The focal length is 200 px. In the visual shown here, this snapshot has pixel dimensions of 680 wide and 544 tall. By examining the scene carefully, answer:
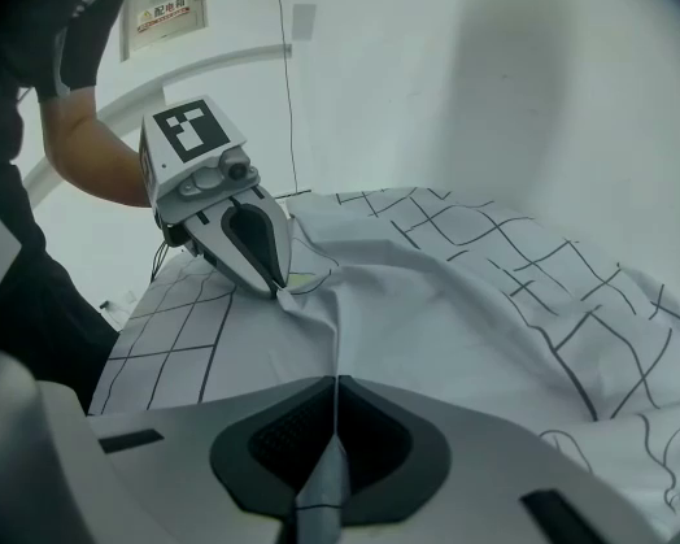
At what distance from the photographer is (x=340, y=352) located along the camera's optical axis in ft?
0.430

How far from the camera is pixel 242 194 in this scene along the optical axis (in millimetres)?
185

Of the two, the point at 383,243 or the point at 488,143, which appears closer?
the point at 383,243

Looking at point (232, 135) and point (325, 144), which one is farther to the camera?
point (325, 144)

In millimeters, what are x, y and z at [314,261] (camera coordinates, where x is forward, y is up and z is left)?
(228, 12, 30)

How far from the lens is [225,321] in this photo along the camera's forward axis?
172 mm

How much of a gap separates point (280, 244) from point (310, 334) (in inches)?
3.80

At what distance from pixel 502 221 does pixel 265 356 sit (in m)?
0.333

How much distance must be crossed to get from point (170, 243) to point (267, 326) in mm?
127

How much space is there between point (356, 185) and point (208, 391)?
782 mm

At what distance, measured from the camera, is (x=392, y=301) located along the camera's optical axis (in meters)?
0.156

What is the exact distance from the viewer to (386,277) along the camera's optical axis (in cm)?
17.1

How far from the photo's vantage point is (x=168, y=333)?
0.165 meters

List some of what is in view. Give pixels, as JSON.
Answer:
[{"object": "cloth", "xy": [322, 474]}, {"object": "wall sign", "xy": [162, 12]}]

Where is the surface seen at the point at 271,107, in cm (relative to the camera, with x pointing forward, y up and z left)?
(84.3, 87.2, 35.6)

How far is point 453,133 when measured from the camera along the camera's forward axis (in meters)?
0.317

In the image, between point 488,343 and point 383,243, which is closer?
point 488,343

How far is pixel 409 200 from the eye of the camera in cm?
33.4
